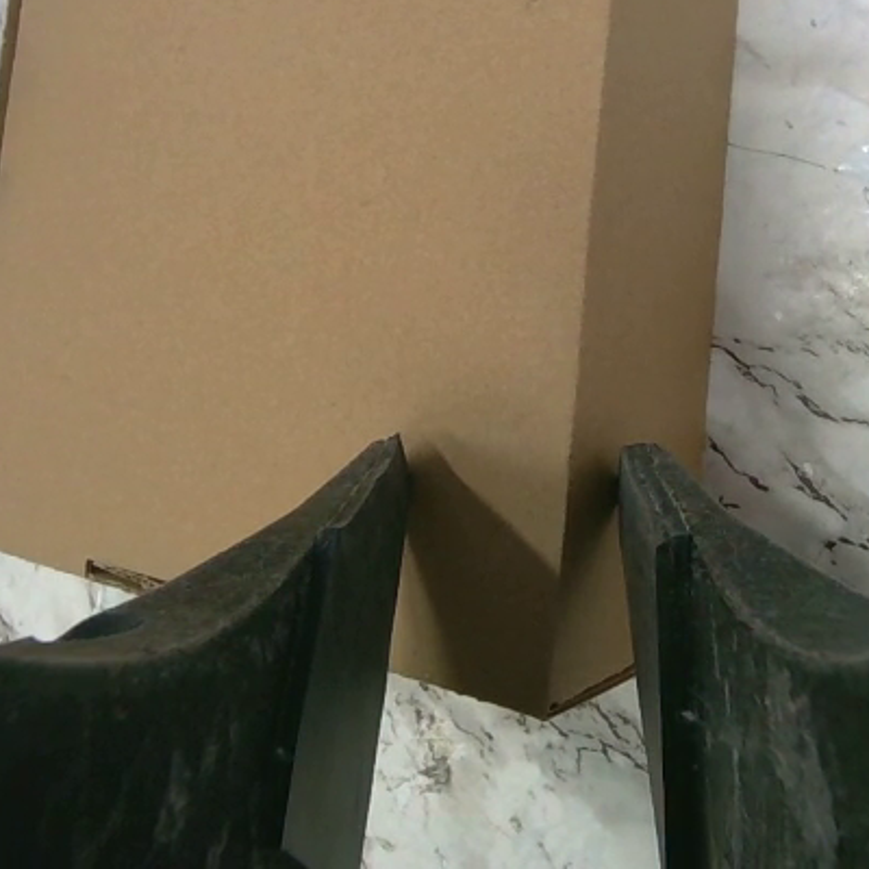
- jaw tips to the cardboard @ column 363, row 120 forward along the gripper's axis: 5.8 cm.
- the cardboard @ column 363, row 120 left/right from fingers: Left: 2.9 cm.
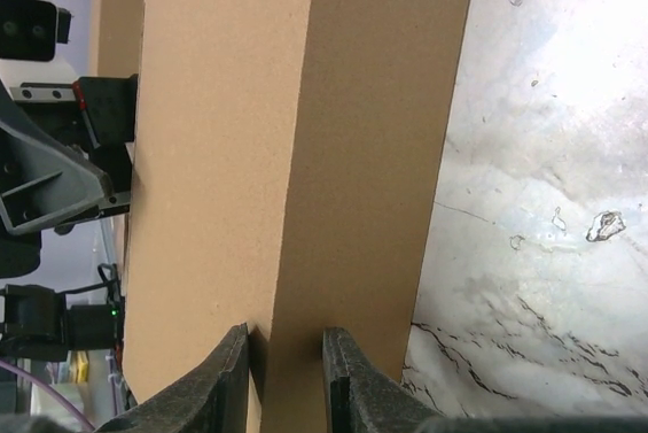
- jaw tips to the cardboard @ column 293, row 117 forward along the gripper's axis: 3.1 cm.
- the cardboard @ column 293, row 117 left/right from fingers: Right: 0.2 cm.
